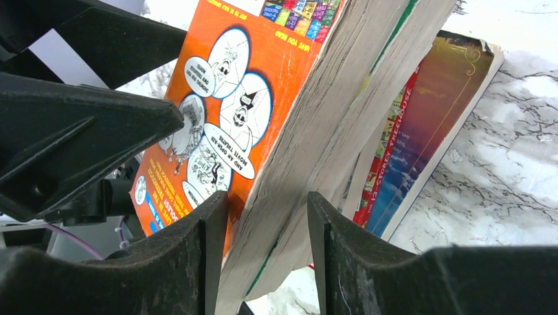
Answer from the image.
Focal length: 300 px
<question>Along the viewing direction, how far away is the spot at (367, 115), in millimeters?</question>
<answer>about 138 mm</answer>
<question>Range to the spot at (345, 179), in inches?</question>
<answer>about 8.5 in</answer>
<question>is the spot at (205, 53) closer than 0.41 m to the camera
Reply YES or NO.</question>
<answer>YES</answer>
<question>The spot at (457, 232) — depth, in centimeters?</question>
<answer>about 23.4 cm</answer>
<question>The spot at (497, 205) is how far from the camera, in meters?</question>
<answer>about 0.219 m</answer>
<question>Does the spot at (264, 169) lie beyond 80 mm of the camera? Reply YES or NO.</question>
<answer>YES</answer>
